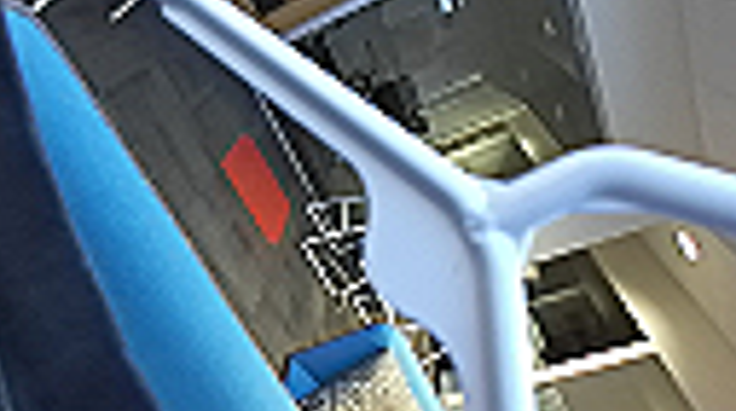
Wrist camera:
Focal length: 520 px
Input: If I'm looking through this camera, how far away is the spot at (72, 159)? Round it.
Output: Depth: 25in.
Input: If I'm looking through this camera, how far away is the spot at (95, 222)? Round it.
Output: Depth: 26in.
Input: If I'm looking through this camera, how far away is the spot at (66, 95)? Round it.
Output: Depth: 26in.
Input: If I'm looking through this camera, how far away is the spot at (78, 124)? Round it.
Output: Depth: 26in.
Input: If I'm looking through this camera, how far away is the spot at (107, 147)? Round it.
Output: Depth: 27in.
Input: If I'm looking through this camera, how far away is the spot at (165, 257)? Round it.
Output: Depth: 29in.
